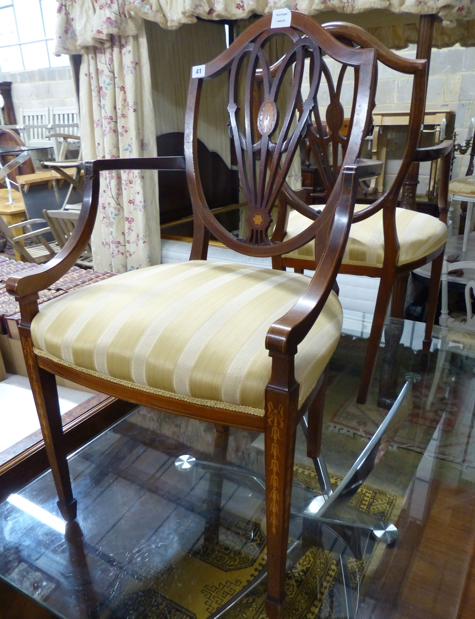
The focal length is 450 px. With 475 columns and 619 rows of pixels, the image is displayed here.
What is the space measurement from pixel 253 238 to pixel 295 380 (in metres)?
0.41

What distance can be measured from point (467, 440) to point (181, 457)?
65 cm

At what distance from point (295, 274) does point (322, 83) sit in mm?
2868

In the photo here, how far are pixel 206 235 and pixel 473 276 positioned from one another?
1946mm

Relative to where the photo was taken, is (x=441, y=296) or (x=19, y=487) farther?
(x=441, y=296)

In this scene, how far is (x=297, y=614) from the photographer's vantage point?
689 mm

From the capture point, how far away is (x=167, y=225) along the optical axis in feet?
8.89

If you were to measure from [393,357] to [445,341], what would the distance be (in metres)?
0.18

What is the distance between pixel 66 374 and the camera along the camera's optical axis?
28.0 inches

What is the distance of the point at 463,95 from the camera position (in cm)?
283

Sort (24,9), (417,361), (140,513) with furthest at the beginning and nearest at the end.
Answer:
(24,9) > (417,361) > (140,513)

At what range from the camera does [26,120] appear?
4.54m

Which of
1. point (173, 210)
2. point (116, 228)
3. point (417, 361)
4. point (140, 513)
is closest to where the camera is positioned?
point (140, 513)

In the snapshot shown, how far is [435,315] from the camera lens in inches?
93.4

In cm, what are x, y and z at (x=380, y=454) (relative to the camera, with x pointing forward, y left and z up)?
(99, -31, -32)

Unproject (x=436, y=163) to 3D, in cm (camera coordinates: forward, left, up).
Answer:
(306, -134, 98)

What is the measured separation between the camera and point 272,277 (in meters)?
0.83

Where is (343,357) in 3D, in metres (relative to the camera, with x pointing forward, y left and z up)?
(1.35, -0.31, -0.14)

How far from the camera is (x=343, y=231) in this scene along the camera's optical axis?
24.7 inches

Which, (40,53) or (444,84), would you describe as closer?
(444,84)

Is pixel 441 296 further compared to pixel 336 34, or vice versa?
pixel 441 296

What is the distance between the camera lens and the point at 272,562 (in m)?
0.63

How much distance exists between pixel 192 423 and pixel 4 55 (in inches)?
188
